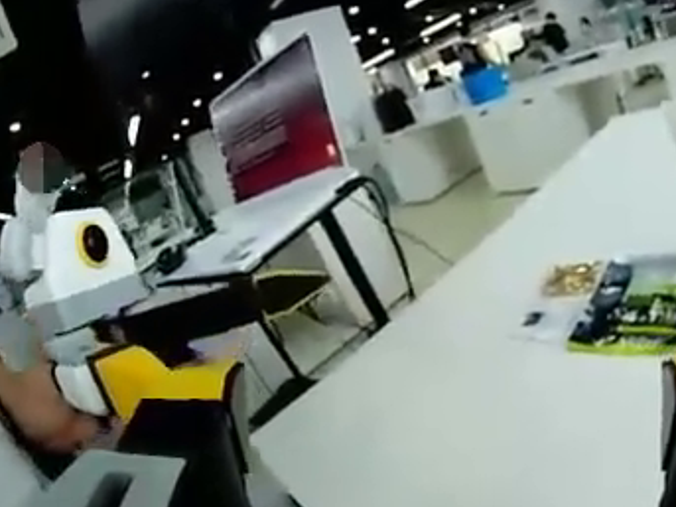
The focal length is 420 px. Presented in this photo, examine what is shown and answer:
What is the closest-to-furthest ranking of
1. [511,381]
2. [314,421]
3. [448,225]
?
[511,381]
[314,421]
[448,225]

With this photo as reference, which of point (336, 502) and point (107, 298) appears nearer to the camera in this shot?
point (107, 298)

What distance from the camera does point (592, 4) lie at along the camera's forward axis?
354.0cm

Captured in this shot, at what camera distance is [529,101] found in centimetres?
245.7

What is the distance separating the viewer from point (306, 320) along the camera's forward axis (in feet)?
8.128

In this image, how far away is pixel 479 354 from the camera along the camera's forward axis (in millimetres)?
403

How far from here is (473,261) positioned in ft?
1.956

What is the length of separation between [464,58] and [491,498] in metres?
4.505

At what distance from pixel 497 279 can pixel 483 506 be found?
334 mm

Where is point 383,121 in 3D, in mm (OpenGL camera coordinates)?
(399, 1223, -3731)

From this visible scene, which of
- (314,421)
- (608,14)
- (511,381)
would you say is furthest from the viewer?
(608,14)

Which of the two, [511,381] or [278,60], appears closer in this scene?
[511,381]

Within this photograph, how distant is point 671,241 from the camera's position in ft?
1.208

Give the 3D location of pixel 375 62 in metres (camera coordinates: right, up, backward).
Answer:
(0.368, 2.236, -4.546)

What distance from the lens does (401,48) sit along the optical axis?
4473 millimetres

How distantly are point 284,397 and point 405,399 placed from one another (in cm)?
143.3

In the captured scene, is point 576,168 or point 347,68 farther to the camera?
point 347,68

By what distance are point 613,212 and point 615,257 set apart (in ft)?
0.458

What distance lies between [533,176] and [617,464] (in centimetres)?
287.4

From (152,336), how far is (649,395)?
1.107 ft

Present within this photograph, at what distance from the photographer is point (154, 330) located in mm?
225

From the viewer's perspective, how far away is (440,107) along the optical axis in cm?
328.2

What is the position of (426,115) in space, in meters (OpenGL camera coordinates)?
(0.737, 1.181, -3.373)
